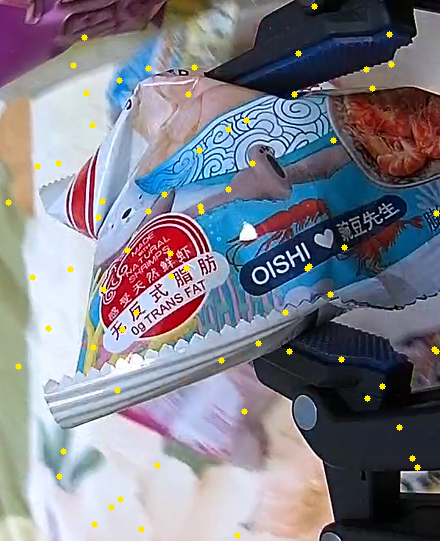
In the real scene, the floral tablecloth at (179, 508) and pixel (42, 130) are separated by 14.0 inches, point to point.
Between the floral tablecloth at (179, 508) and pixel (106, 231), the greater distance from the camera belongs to the floral tablecloth at (179, 508).
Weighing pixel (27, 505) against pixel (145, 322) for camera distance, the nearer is pixel (145, 322).
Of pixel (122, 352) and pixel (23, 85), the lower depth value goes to pixel (122, 352).
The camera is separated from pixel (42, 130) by 16.7 inches.
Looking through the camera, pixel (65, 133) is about 16.1 inches away.
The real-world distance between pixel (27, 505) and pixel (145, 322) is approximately 22.6 inches.
